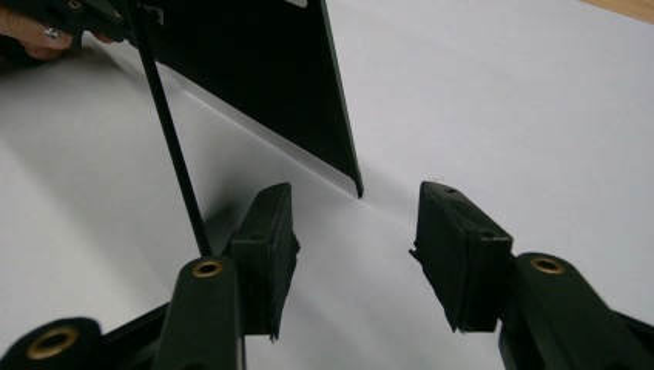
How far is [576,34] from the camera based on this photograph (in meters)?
0.279

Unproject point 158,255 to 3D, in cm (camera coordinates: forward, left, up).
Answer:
(17.6, 8.9, -3.7)

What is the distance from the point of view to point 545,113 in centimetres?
23.0

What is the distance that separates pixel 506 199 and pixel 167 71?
9.93 inches

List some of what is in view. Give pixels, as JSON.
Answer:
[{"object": "dark panel", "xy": [253, 70]}]

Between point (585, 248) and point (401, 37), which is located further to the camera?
point (401, 37)

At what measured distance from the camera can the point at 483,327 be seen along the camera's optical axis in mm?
75

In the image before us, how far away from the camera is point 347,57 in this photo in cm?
26.3

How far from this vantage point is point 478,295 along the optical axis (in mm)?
72

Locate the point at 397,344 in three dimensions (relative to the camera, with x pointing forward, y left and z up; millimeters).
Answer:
(152, -32, -73)

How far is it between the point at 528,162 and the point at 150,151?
239mm

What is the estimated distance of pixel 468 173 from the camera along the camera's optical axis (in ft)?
0.665

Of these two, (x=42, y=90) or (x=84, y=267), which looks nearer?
(x=84, y=267)

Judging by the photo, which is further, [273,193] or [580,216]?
[580,216]

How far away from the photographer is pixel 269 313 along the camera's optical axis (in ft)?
0.240

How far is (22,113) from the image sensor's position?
0.765 feet

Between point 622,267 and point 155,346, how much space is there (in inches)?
8.43

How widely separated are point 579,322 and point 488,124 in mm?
195
